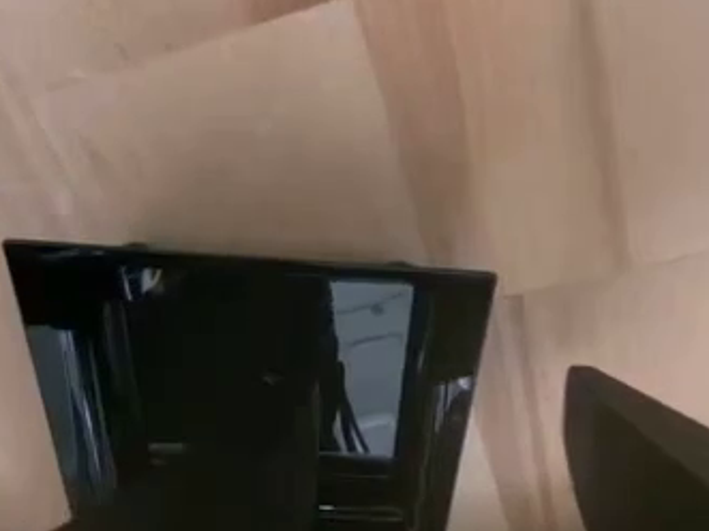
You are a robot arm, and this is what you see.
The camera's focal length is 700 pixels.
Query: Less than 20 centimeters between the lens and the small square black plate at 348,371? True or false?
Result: true
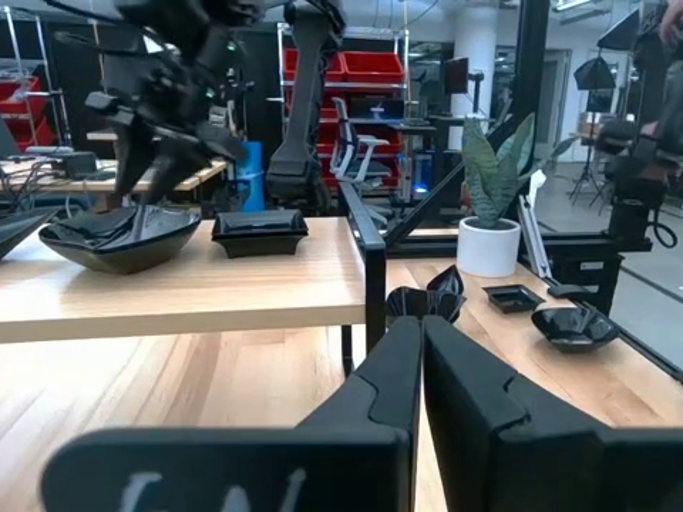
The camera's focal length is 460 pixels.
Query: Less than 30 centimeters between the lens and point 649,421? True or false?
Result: false
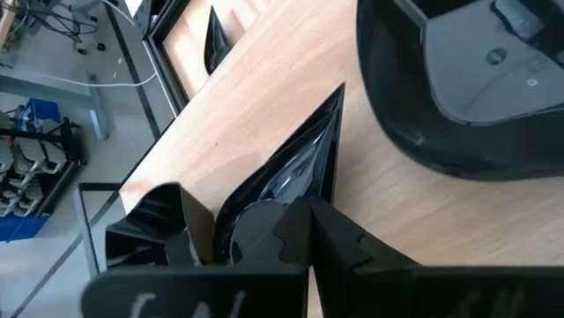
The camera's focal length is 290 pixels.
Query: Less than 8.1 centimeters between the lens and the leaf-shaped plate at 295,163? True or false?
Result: false
